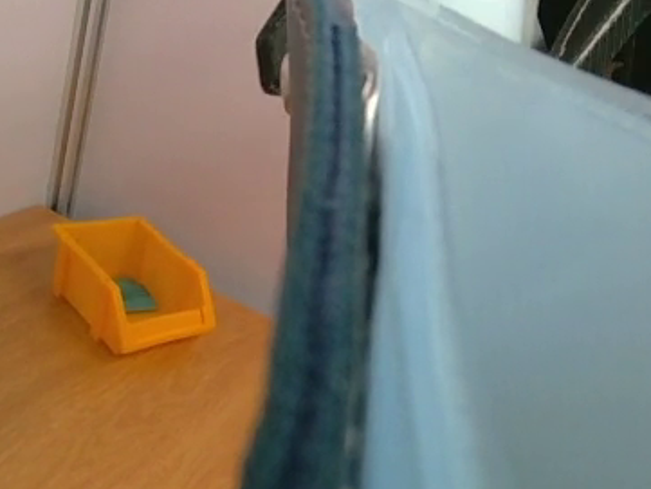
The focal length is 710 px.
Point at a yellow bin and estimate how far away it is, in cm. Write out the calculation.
Pixel: (161, 271)
Endpoints: (54, 290), (206, 280)
Size in pixels = √((206 - 54)² + (290 - 280)²) = 152 px
Real size ≈ 17.3 cm
Distance from the camera = focal length · real size / size in pixels = 710 · 17.3 / 152 = 80.8 cm
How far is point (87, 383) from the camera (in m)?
0.693
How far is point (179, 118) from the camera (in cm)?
93.2
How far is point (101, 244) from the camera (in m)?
0.845
